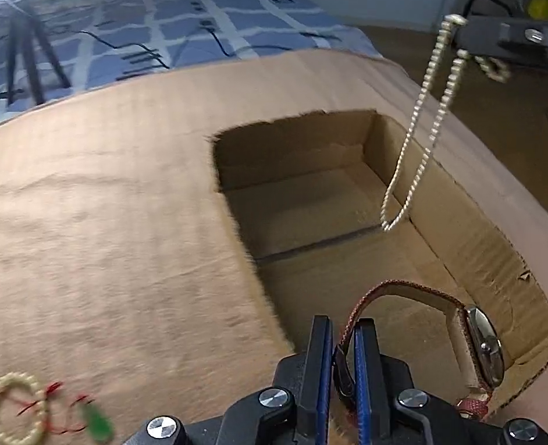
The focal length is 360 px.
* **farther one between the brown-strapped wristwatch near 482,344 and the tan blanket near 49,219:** The tan blanket.
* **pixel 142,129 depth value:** 38.2 centimetres.
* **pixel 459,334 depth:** 11.5 centimetres.
